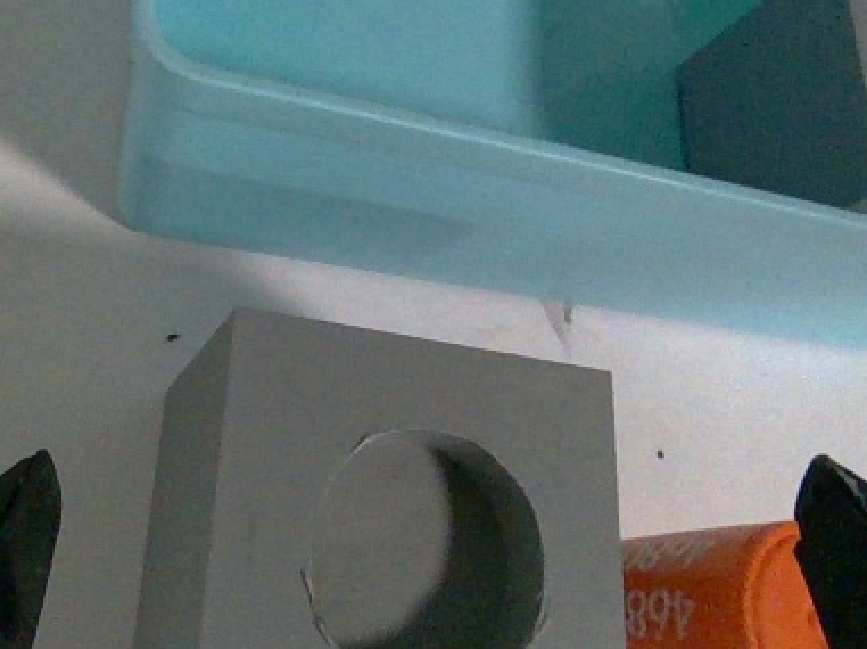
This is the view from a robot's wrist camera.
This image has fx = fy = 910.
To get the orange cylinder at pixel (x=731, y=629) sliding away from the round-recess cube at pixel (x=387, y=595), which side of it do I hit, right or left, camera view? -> left
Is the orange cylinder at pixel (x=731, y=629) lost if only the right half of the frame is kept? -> no
